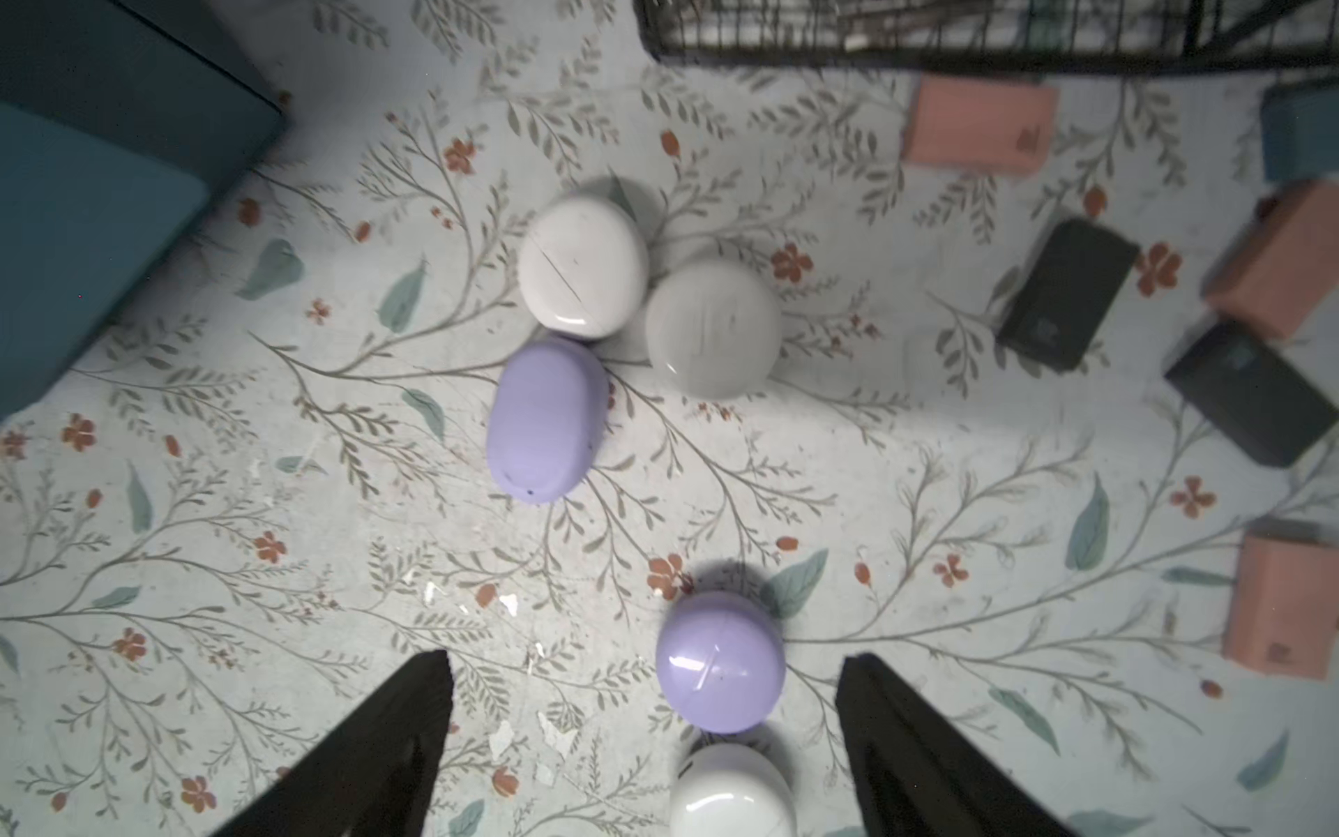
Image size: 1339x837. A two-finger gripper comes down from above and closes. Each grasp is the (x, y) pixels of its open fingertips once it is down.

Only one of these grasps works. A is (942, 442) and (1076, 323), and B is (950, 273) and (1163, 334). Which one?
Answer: B

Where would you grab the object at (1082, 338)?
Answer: [[998, 270], [1121, 328]]

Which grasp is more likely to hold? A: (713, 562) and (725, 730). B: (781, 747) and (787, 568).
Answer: A

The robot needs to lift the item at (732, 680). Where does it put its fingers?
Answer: [[633, 650], [810, 642]]

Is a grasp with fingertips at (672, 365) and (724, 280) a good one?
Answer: No

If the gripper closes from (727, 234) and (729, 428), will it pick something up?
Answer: Yes

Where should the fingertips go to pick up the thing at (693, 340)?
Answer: [[665, 409], [762, 254]]

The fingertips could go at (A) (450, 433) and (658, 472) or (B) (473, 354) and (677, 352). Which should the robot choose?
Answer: A

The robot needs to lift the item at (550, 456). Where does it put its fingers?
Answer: [[504, 347], [631, 365]]

